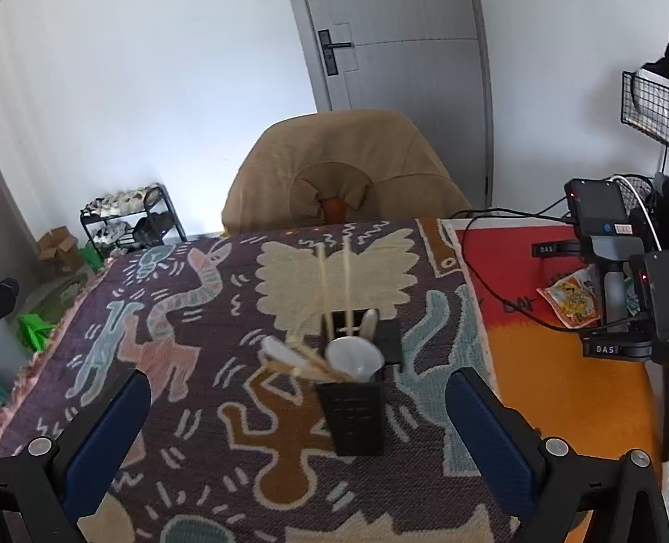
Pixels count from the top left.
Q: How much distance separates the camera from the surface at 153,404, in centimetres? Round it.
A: 37 centimetres
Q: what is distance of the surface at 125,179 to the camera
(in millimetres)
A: 1939 millimetres
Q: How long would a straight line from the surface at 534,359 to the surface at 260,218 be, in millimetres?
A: 652 millimetres
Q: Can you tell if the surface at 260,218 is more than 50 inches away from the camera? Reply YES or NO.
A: NO
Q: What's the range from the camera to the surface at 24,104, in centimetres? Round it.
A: 155 centimetres
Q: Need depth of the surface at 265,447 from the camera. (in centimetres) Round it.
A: 32 centimetres
